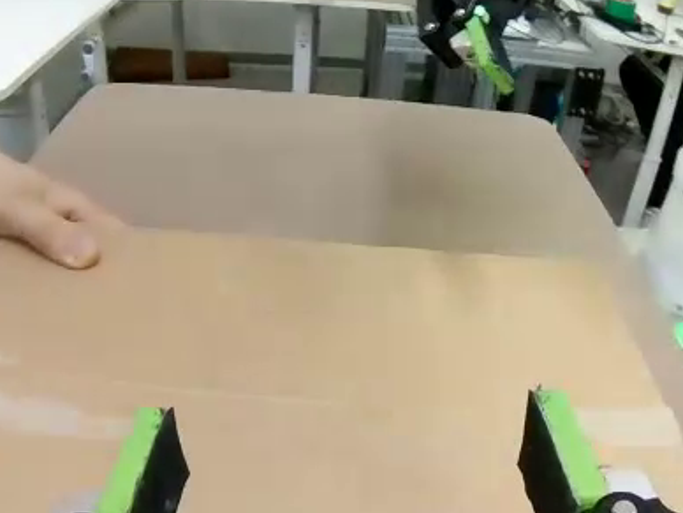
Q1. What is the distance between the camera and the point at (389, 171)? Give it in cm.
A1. Approximately 63.0 centimeters.

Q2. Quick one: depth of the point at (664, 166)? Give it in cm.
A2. Around 197.1 centimeters.

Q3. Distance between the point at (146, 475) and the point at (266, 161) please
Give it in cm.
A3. I'd say 53.0 centimeters.

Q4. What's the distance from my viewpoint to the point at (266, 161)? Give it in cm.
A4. Depth: 62.9 centimeters.

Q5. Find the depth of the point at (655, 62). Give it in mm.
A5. I'd say 1820 millimeters.

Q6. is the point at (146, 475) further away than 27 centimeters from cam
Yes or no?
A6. No.

